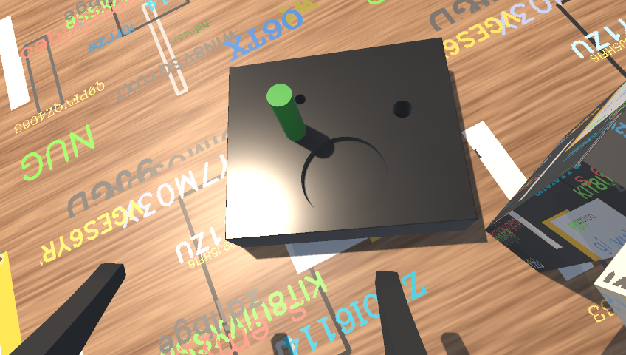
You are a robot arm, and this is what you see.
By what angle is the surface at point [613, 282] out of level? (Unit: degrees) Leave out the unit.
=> 54
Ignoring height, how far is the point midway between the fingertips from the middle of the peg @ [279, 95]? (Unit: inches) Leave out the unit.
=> 3
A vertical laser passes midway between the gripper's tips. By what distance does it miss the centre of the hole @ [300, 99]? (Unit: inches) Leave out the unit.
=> 4
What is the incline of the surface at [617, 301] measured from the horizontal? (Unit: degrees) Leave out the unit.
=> 90
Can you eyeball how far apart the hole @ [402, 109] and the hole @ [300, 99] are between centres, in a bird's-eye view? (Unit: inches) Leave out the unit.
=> 2
